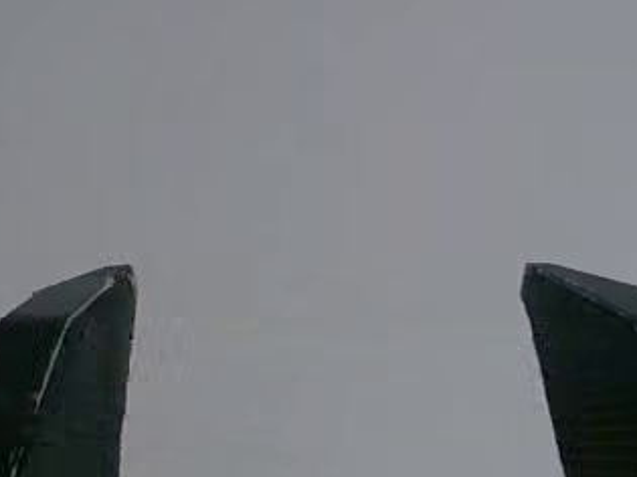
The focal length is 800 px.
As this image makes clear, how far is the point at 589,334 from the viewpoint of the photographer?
0.088 metres

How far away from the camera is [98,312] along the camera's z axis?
0.273ft

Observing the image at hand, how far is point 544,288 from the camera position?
102mm

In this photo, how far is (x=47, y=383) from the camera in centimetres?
6.7

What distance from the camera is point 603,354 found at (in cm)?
8.4

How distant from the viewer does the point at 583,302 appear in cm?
9.0
